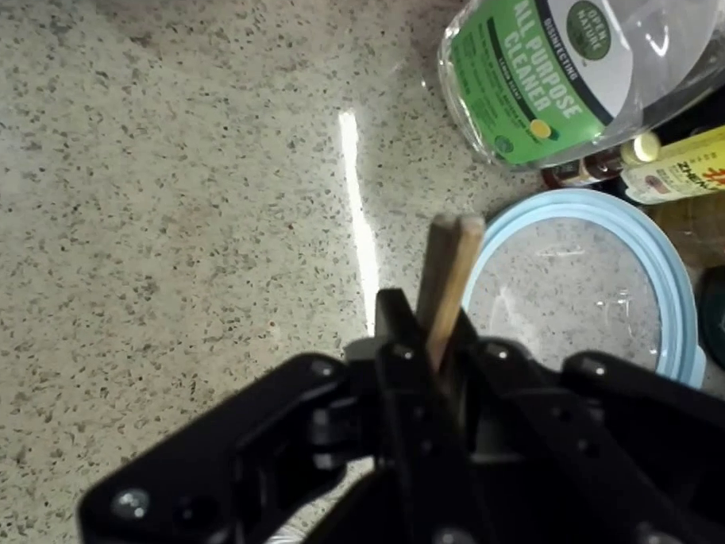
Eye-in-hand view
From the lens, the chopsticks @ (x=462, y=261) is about 0.139 m away.
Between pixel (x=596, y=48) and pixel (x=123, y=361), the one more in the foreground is pixel (x=596, y=48).
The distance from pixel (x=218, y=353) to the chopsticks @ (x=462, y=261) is 0.228 m.
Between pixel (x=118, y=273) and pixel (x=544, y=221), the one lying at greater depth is pixel (x=544, y=221).
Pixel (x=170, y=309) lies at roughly 0.326 m from the camera.
